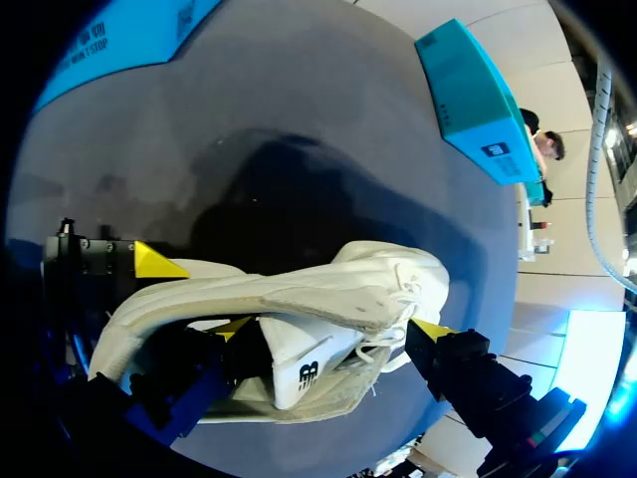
### please estimate depth for point [284, 85]
Answer in a sentence.
Along the camera's viewing axis, point [284, 85] is 6.5 inches out.

### What's the as-the-crow-flies distance from the point @ [303, 368] to point [318, 173]? Answer in a sentence.
The point @ [303, 368] and point [318, 173] sit about 6.3 inches from each other.

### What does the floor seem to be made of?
Light-coloured tiles

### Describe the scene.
Robot grippers with yellow tips are working around a pale item with laces and a black logo on a dark grey table. Blue boxes stand on the far side of the table. In the background there is a light tiled floor, a person and a bright glowing panel.

### depth check: point [318, 173] vs the point @ [303, 368], which is farther
Answer in a sentence.
Between point [318, 173] and the point @ [303, 368], the greater distance from the camera belongs to point [318, 173].

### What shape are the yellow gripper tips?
Roughly triangular

